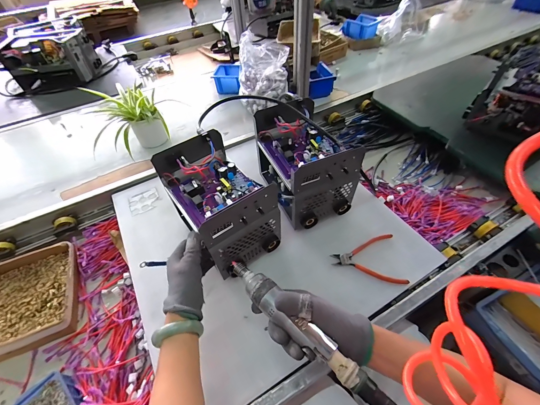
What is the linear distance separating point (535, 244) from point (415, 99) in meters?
0.518

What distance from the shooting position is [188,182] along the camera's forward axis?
498 millimetres

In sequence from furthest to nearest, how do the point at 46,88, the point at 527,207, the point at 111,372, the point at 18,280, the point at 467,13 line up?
the point at 467,13 > the point at 46,88 > the point at 18,280 > the point at 111,372 > the point at 527,207

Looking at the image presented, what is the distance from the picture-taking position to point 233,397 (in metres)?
0.413

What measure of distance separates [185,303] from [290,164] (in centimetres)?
32.4

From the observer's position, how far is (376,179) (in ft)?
2.470

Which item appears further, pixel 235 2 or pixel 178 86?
pixel 178 86

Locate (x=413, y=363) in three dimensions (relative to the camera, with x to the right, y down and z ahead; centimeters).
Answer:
(14.6, 16.3, 26.1)

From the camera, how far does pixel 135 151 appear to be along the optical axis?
2.615ft

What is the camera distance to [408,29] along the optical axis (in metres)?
1.178

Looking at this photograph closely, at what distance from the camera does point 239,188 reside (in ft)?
1.635

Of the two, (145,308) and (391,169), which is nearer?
(145,308)

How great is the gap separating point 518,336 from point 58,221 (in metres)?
1.073

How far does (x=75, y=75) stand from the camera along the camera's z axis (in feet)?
3.622

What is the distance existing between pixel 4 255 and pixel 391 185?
1024 millimetres

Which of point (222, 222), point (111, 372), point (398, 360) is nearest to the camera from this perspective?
point (398, 360)

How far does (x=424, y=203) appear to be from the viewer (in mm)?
689

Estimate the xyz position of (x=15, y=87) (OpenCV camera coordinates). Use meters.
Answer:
(-1.078, -0.487, 1.097)

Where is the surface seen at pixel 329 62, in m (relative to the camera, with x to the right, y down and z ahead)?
(0.256, -0.601, 1.107)

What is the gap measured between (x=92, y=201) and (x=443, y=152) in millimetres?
1032

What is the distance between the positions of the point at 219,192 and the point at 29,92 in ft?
3.893

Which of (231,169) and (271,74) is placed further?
(271,74)

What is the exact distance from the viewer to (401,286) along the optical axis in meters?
0.505
